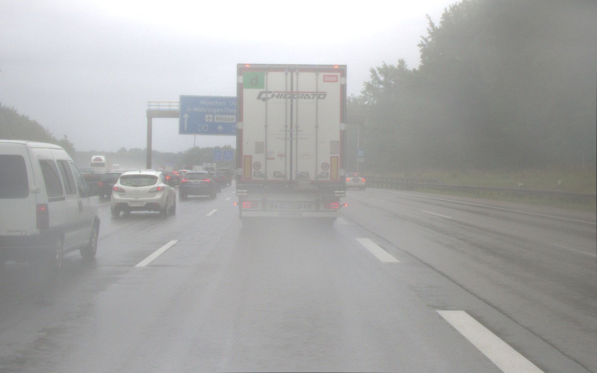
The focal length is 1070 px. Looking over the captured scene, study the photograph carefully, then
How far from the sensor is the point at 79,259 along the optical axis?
13.9 m

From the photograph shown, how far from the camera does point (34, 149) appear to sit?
14.0 metres

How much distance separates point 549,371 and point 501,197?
57.8 meters

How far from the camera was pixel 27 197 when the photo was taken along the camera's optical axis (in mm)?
13956

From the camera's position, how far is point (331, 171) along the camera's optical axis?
82.1ft

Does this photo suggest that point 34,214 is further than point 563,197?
No

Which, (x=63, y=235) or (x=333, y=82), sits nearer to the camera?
(x=63, y=235)

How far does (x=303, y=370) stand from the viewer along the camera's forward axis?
24.8 m

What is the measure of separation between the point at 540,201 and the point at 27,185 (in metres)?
45.1

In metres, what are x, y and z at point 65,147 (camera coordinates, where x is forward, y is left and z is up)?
(15.71, 3.41, 0.51)

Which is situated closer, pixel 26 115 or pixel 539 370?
pixel 539 370

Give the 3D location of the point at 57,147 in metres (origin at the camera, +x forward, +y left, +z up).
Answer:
(15.26, 3.42, 0.50)

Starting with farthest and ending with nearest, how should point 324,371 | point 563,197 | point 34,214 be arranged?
point 563,197, point 324,371, point 34,214

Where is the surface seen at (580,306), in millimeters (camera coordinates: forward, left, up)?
(11780, -3137, -1366)

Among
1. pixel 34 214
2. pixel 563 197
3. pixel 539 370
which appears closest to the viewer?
pixel 539 370

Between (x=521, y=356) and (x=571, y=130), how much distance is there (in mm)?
70210

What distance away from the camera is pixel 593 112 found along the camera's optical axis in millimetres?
68558

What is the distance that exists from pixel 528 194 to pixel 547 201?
7.10 m

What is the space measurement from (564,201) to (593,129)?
711 inches

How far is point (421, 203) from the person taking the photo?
2479 cm

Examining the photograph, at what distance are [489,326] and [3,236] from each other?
269 inches

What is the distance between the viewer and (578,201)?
173ft

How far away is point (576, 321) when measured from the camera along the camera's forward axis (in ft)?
35.8
